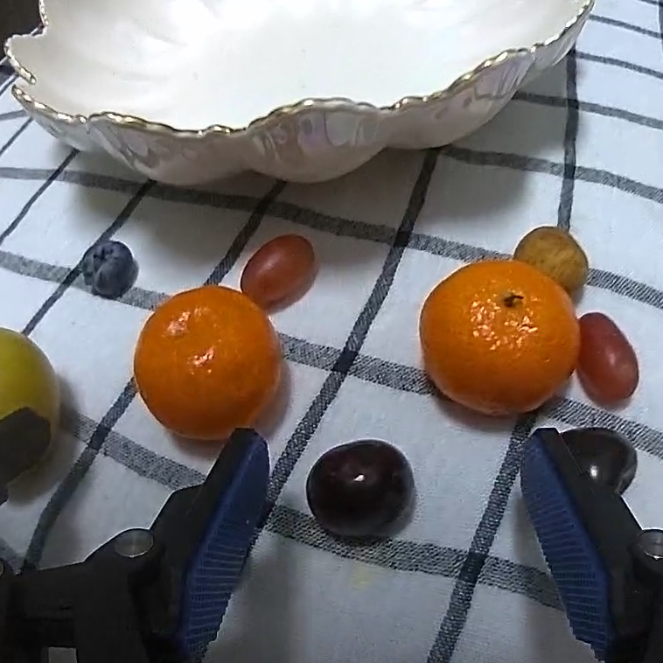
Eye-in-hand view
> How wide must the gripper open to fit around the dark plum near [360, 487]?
That'd be about 2.8 centimeters.
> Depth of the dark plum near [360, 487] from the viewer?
It's 12.8 centimeters away.
